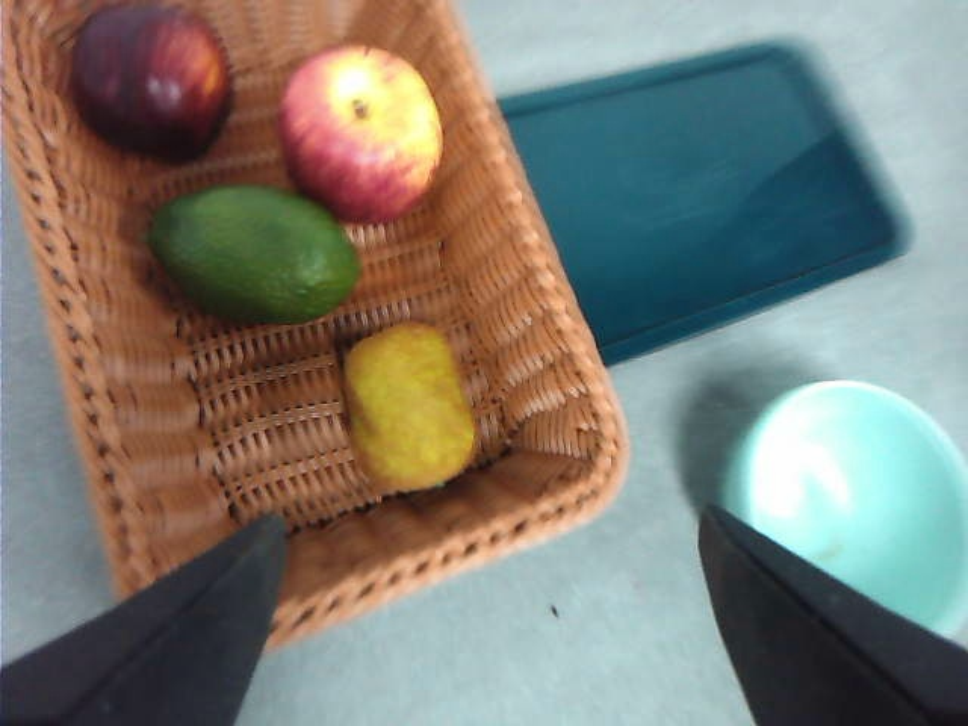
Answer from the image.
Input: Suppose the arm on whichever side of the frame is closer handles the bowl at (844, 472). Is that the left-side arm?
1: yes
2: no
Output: 2
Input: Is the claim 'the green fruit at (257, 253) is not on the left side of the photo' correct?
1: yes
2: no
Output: 2
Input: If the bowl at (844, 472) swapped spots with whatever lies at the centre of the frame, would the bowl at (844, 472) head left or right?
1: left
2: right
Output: 1
